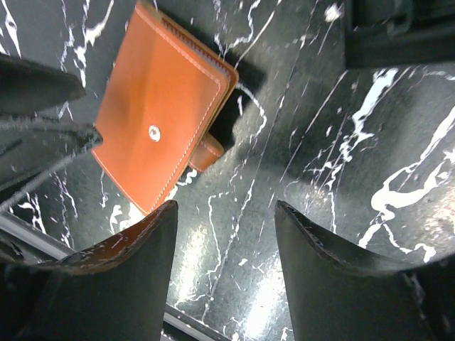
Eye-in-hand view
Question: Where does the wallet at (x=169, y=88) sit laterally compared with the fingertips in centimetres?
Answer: Left by 3 centimeters

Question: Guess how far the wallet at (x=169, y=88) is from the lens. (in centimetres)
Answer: 15 centimeters

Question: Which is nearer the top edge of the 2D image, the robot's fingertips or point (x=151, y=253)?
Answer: The robot's fingertips

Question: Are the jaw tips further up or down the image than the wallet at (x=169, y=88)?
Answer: Down

